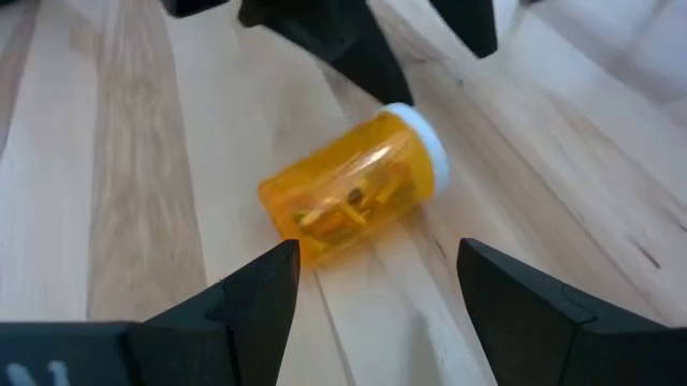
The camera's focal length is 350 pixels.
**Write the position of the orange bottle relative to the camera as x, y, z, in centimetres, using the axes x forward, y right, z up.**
(13.1, 0.1, 0.3)

